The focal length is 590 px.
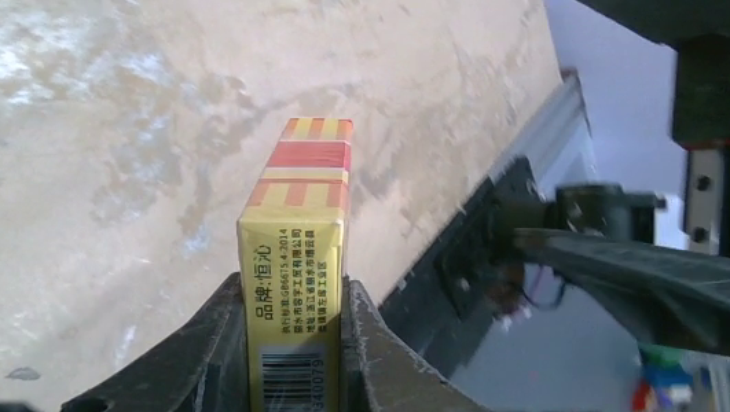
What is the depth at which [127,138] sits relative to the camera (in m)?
0.30

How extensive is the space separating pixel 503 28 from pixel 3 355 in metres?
0.55

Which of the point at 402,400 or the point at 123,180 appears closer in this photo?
the point at 402,400

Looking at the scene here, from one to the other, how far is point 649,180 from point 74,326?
0.73 metres

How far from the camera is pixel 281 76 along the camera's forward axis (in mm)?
389

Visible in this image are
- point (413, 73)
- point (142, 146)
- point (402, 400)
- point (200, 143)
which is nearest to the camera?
point (402, 400)

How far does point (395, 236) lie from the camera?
48.8 cm

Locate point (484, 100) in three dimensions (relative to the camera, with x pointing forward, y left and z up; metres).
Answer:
(0.604, -0.120, 0.107)

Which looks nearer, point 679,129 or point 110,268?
point 679,129

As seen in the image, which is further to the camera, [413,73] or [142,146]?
[413,73]

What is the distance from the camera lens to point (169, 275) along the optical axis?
12.84 inches

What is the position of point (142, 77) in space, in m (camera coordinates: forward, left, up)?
(0.312, 0.121, 0.070)

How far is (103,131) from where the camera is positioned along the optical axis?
0.969 ft

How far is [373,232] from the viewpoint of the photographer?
465mm

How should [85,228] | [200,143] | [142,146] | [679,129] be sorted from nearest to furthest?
[679,129] < [85,228] < [142,146] < [200,143]

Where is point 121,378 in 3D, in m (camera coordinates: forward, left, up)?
(0.083, 0.035, -0.025)

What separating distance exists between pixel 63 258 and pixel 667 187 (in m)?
0.75

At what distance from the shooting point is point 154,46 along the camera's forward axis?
1.041ft

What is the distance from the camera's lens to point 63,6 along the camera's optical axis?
278mm

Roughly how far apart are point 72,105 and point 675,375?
1.04 meters

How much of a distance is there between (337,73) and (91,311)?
238 millimetres

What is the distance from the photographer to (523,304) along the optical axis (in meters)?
0.63

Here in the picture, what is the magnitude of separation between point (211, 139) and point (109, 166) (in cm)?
6.7
